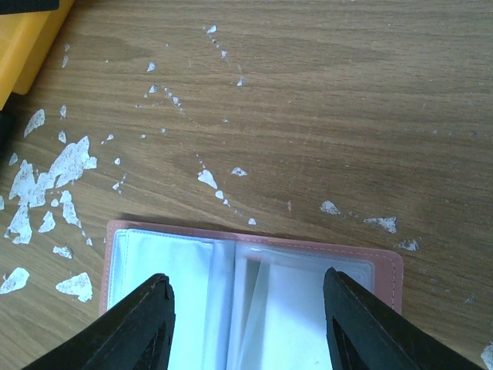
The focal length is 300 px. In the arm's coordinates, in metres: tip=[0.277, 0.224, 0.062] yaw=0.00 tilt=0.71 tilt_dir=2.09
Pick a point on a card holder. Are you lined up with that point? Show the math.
Card holder: at (254, 266)
Where the gripper would land if lowered vertically: (284, 273)
Error right in the image ≈ -0.015 m
Error up in the image ≈ 0.003 m
Image right, in the arm's axes = (cos(yaw), sin(yaw)) = (cos(0.00), sin(0.00)) = (1.000, 0.000)
Image up, in the arm's axes = (-sin(yaw), cos(yaw)) = (0.000, 1.000)
Move = error right × image right + error up × image up = -0.015 × (1.000, 0.000) + 0.003 × (0.000, 1.000) = (-0.015, 0.003) m
Goal = tip + move = (0.277, 0.224) + (-0.015, 0.003) = (0.262, 0.227) m
Length of the move = √((-0.015)² + 0.003²) = 0.015 m
Lined up (within 0.02 m)? 0.015 < 0.02, so yes
